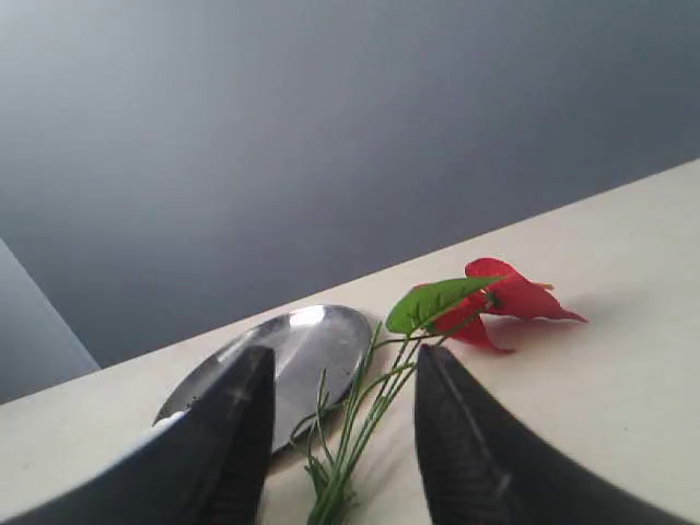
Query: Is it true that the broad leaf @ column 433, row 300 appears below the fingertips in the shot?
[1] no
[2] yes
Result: 1
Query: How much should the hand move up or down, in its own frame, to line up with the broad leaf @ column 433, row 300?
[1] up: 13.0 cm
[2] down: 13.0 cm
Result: 2
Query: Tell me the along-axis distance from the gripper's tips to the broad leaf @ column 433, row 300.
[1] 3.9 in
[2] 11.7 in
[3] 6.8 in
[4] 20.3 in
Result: 2
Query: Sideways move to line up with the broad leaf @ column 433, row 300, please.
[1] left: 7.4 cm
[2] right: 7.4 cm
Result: 2
